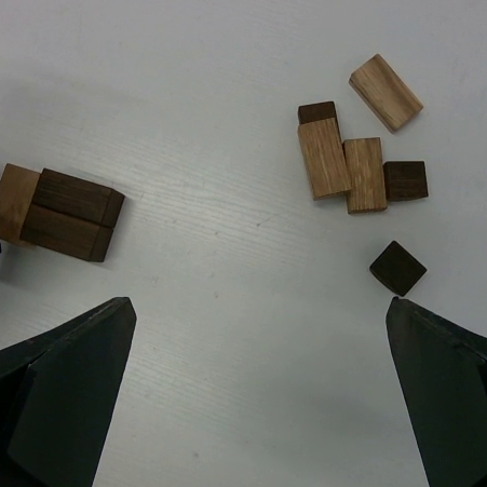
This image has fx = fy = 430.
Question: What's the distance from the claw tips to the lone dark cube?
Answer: ~216 mm

